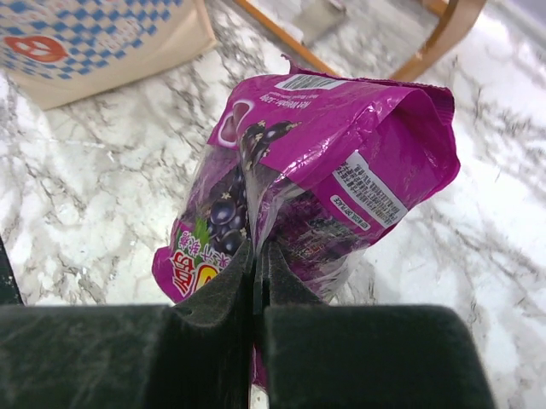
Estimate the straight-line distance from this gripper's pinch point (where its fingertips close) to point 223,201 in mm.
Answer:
35

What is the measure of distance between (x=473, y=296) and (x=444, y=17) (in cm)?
29.6

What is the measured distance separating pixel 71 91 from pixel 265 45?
10.60 inches

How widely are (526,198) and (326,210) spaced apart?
1.116ft

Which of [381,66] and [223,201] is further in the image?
[381,66]

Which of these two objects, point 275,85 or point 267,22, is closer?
point 275,85

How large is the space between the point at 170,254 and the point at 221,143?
0.070m

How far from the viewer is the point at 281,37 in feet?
1.476

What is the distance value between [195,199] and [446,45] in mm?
384

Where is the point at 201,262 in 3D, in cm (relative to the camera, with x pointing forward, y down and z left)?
(17.5, 3.0, 3.8)

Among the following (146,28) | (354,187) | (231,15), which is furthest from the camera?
(231,15)

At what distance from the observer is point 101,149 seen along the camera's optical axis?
1.498 ft

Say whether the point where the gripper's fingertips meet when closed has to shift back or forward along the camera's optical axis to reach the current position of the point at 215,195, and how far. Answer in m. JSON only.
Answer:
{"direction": "forward", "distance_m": 0.027}

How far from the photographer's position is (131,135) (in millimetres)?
457

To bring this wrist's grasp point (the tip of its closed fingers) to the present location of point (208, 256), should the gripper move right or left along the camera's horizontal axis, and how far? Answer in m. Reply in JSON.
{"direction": "left", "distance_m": 0.027}

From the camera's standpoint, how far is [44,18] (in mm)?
300

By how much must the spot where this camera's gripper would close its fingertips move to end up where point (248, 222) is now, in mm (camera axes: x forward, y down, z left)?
(10, -10, 5)

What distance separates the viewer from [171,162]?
1.431 ft

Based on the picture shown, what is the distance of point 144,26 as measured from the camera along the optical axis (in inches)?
14.68

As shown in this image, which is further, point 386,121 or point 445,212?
point 445,212

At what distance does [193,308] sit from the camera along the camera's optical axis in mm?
77

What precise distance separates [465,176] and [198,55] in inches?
15.26

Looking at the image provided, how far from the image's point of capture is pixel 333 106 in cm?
12.8

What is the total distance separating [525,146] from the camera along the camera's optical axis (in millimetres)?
382

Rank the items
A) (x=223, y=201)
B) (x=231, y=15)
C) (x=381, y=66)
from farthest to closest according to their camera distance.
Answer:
(x=231, y=15) > (x=381, y=66) > (x=223, y=201)

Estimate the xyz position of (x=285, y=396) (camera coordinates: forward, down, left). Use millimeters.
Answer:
(30, 17, -1)

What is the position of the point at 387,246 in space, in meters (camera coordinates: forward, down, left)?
(0.369, 0.045, -0.124)
